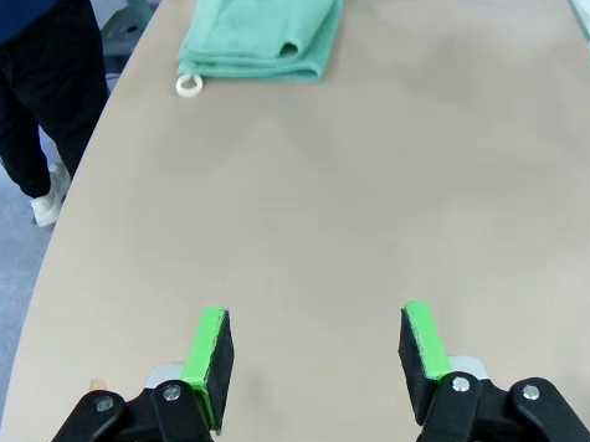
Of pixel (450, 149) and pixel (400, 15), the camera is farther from pixel (400, 15).
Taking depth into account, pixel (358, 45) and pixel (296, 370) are 14.3 in apart.
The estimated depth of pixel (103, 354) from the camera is 14.0 in.
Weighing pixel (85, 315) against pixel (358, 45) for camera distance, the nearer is pixel (85, 315).
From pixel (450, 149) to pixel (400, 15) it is 8.5 in.
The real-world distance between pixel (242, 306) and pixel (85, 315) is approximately 5.9 in.
